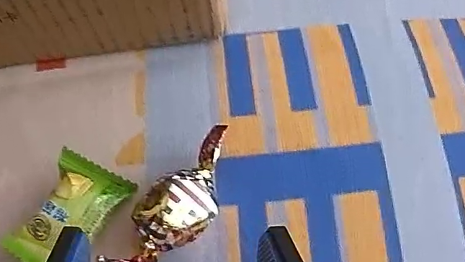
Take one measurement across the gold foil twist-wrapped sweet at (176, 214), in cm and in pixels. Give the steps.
True size ≈ 2.1 cm
Edges: (150, 187), (197, 237)
Apparent size = √((197 - 150)² + (237 - 187)²) = 69 px
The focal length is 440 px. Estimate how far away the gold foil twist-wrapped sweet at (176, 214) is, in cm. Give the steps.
Depth = focal length · true size / apparent size = 440 · 2.1 / 69 = 13.4 cm
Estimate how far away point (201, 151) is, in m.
0.151
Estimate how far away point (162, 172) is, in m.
0.160
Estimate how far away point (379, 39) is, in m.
0.170
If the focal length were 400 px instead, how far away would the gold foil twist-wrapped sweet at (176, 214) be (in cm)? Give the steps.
Depth = focal length · true size / apparent size = 400 · 2.1 / 69 = 12.2 cm
